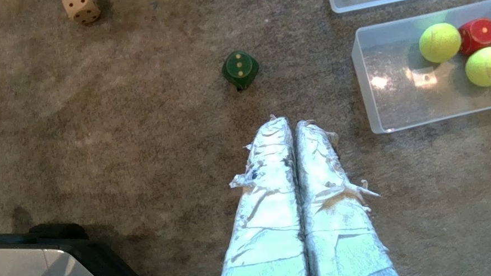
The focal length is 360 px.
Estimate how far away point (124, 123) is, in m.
0.662
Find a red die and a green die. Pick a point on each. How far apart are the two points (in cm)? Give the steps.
Red die: at (479, 30), depth ≈ 62.3 cm
Green die: at (241, 66), depth ≈ 61.5 cm
Offset across the image ≈ 42.1 cm
Depth offset = 62.3 - 61.5 = 0.8 cm
Distance = sqrt(offset across the image^2 + depth offset^2) = sqrt(42.1^2 + 0.8^2) = 42.1 cm
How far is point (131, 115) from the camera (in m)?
0.663
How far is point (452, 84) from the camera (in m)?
0.661
